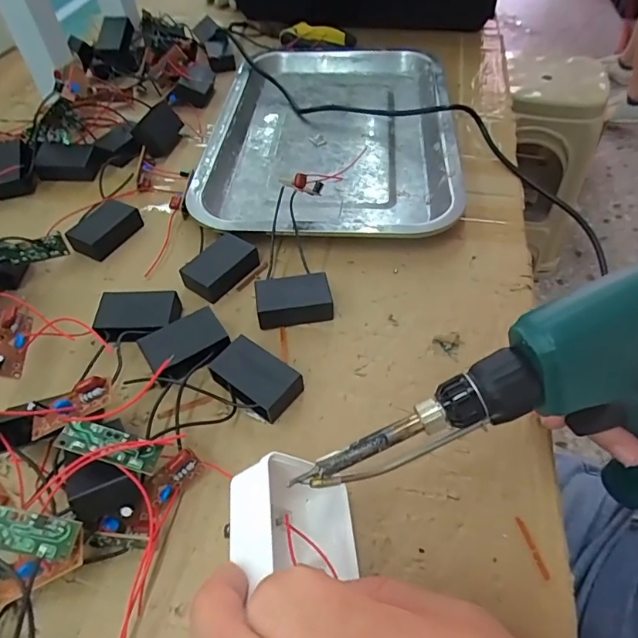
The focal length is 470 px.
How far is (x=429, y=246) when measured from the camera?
346 millimetres

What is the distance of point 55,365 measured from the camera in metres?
0.283

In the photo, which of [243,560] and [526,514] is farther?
[526,514]

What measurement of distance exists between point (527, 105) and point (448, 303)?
1040mm

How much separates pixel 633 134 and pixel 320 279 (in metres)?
2.246

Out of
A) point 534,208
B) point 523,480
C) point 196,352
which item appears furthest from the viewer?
point 534,208

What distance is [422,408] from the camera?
182 millimetres

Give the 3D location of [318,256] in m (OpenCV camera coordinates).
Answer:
(0.000, -0.046, 0.342)

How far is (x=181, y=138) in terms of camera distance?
457 millimetres

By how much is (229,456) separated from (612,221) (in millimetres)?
1811

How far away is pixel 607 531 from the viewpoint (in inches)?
13.68

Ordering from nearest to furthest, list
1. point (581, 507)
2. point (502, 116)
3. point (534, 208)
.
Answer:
point (581, 507) < point (502, 116) < point (534, 208)

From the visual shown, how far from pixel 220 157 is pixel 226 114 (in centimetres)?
5.9

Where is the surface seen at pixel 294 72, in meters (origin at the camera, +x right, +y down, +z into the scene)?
(-0.027, -0.278, 0.529)

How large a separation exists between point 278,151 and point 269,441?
27.8cm

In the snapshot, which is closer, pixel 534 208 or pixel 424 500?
pixel 424 500

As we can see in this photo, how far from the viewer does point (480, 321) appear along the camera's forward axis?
0.296m

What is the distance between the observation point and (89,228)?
1.157 ft

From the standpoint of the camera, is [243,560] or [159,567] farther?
[159,567]

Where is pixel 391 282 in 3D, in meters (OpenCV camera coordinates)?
(0.050, -0.025, 0.324)

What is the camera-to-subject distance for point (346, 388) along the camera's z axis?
274 mm

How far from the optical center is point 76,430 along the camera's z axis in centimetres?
21.5

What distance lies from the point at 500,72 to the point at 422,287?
34.8cm
